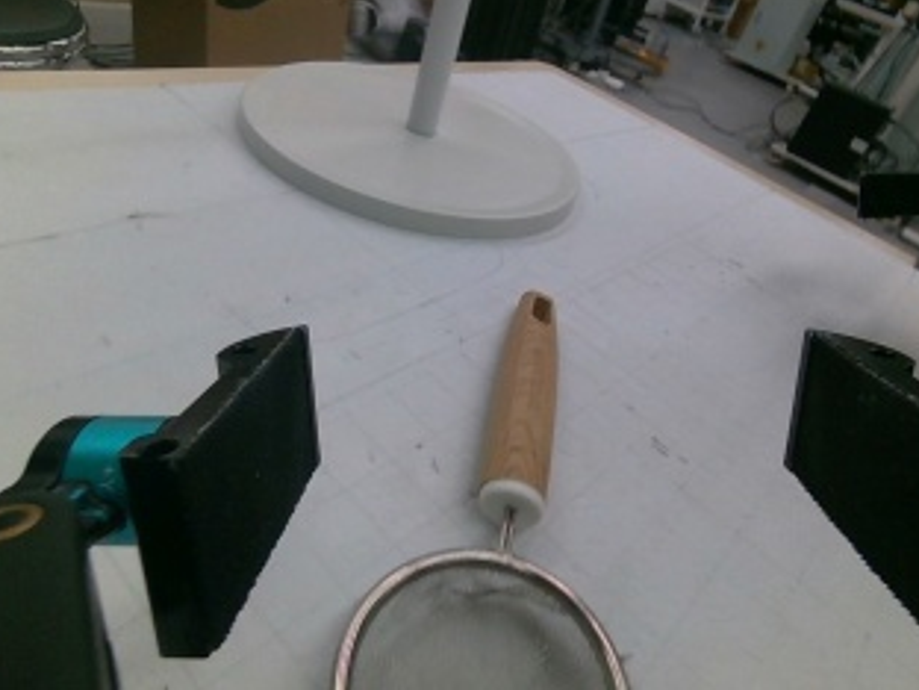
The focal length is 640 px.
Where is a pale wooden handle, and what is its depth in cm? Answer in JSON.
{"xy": [525, 405], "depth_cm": 21.7}
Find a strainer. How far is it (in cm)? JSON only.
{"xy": [484, 635], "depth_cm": 17.1}
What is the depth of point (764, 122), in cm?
340.9
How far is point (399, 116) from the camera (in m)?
0.408
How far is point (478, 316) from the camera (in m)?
0.282
